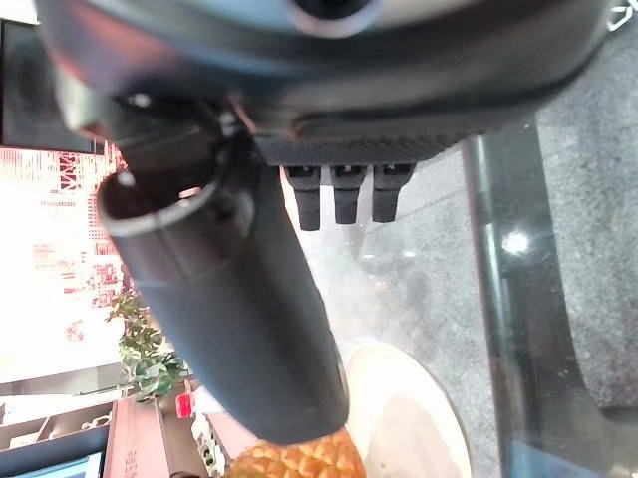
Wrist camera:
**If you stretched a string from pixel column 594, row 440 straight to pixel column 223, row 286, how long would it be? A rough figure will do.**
A string stretched from pixel column 594, row 440 to pixel column 223, row 286 would measure 0.28 m.

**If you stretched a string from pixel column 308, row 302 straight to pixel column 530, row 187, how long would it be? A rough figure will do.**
A string stretched from pixel column 308, row 302 to pixel column 530, row 187 would measure 0.24 m.

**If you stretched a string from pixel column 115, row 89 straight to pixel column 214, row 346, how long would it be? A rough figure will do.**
A string stretched from pixel column 115, row 89 to pixel column 214, row 346 would measure 0.05 m.

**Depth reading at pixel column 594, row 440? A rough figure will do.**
Measured from the camera, pixel column 594, row 440 is 0.20 m away.

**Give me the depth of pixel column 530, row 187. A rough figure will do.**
Along the camera's viewing axis, pixel column 530, row 187 is 0.24 m out.

